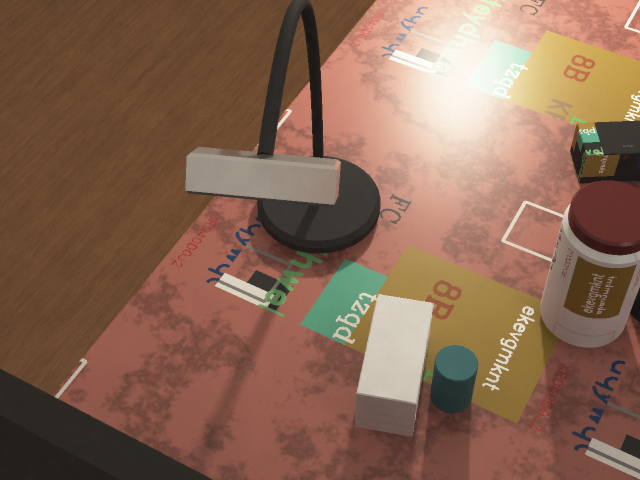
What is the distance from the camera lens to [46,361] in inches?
79.66

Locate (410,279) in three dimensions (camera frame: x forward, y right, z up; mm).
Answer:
(991, 83, -36)

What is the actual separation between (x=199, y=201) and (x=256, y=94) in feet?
1.140

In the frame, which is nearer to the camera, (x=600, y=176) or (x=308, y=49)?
(x=308, y=49)

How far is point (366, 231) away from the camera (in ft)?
3.318

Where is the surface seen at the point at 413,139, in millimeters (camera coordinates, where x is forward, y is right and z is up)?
(1106, 96, 103)

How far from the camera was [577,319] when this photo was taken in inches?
35.78

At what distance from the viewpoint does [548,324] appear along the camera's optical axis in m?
0.944

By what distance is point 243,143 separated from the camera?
2.387 meters

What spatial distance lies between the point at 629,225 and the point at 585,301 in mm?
80

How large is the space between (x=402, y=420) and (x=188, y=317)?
22.1cm

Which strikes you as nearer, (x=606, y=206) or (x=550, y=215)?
(x=606, y=206)

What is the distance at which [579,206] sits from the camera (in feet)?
2.807

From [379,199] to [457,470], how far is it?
0.937 ft

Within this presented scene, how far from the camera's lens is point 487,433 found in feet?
2.915

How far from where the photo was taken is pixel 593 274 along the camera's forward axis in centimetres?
86.0

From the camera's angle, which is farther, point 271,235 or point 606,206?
point 271,235
